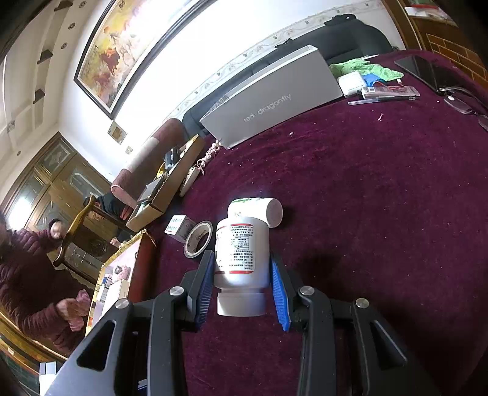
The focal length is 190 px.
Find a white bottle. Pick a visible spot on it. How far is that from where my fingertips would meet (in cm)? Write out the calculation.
Where the fingertips would meet: pixel (243, 258), depth ≈ 12.9 cm
White bottle: pixel (241, 274), depth ≈ 9.8 cm
Ahead = object depth - fingertip depth = 9.8 - 12.9 = -3.1 cm
Right of the fingertips ≈ -0.1 cm
Down from the fingertips ≈ 0.0 cm
Total distance = sqrt(ahead^2 + right^2 + down^2) = sqrt((-3.1)^2 + (-0.1)^2 + 0.0^2) = 3.1 cm
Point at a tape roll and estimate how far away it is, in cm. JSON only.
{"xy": [202, 230], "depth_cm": 26.9}
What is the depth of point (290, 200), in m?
0.209
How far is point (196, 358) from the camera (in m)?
0.145
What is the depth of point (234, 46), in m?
1.117
